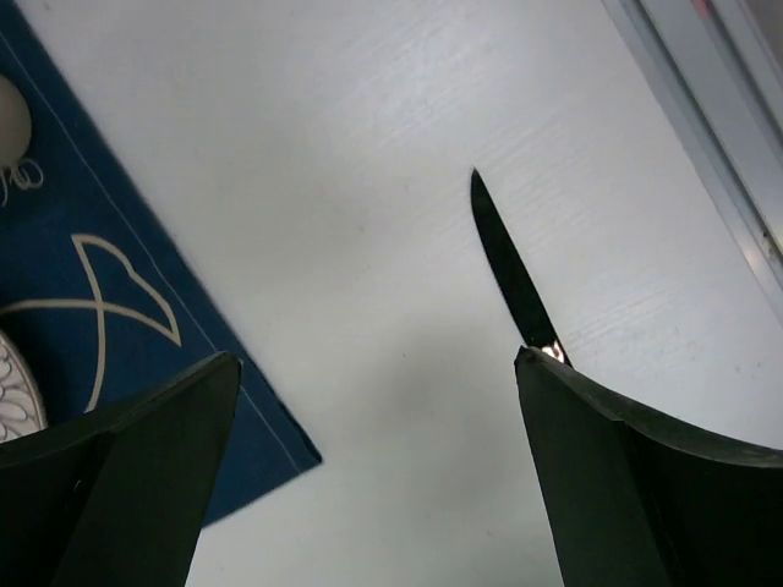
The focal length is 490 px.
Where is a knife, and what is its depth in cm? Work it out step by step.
Location: (523, 300)
Edges: (495, 279), (524, 266)
Size in pixels = √((524 - 495)² + (279 - 266)²) = 32 px
Real size ≈ 1.9 cm
Distance from the camera = focal length · real size / size in pixels = 490 · 1.9 / 32 = 29.1 cm
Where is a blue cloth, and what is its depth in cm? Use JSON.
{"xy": [107, 314], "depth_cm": 32.8}
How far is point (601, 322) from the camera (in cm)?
29.1
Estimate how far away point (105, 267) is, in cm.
32.0
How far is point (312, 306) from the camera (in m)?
0.310
